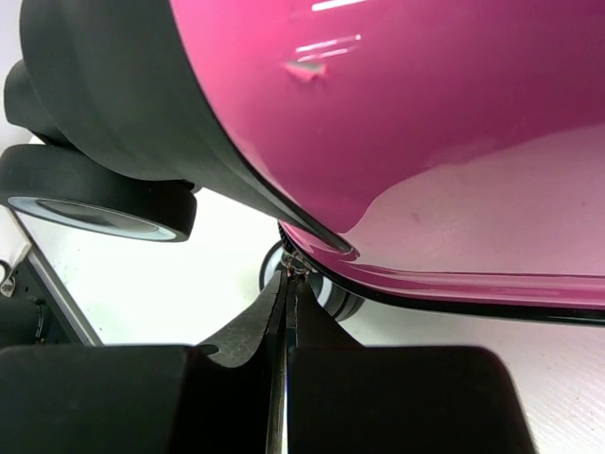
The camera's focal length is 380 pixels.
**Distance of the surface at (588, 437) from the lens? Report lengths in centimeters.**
~17.2 cm

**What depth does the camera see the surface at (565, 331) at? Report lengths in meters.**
~0.187 m

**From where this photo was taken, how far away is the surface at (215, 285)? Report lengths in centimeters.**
~30.5 cm

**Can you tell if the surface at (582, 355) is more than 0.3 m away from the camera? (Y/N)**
N

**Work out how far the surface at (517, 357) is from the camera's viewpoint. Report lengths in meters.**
~0.194 m

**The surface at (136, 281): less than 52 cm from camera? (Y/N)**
Y

